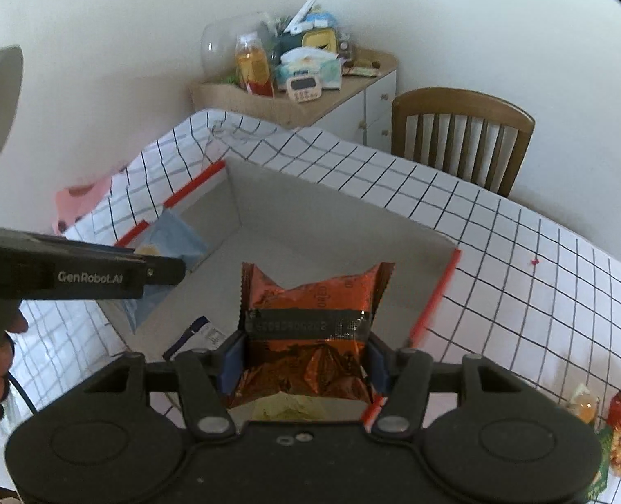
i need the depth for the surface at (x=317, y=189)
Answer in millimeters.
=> Its depth is about 288 mm.
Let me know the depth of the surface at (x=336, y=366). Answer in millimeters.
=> It's about 120 mm away.
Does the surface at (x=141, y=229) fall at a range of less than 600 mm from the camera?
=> Yep.
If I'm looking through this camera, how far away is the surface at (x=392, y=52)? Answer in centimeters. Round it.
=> It's roughly 87 cm from the lens.
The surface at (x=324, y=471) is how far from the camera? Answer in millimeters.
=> It's roughly 43 mm from the lens.
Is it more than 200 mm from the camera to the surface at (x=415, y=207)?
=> Yep.
